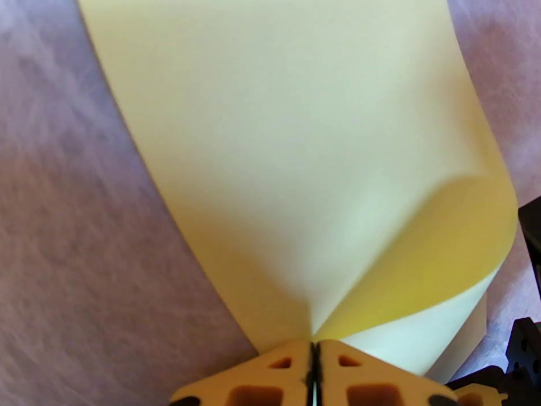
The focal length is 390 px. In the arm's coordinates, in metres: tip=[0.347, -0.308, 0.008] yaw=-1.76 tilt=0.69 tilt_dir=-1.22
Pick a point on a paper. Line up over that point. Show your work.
Paper: pixel (278, 50)
Spot straight below the gripper: (283, 335)
Error right in the image ≈ -0.004 m
Error up in the image ≈ 0.069 m
Image right, in the arm's axes = (cos(yaw), sin(yaw)) = (cos(-1.76), sin(-1.76)) = (-0.188, -0.982)
Image up, in the arm's axes = (-sin(yaw), cos(yaw)) = (0.982, -0.188)
Move = error right × image right + error up × image up = -0.004 × (-0.188, -0.982) + 0.069 × (0.982, -0.188) = (0.069, -0.009) m
Target = tip + move = (0.347, -0.308) + (0.069, -0.009) = (0.416, -0.317) m
Length of the move = √(0.069² + (-0.009)²) = 0.070 m
Lined up already (within 0.02 m)? 0.070 ≥ 0.02, so no
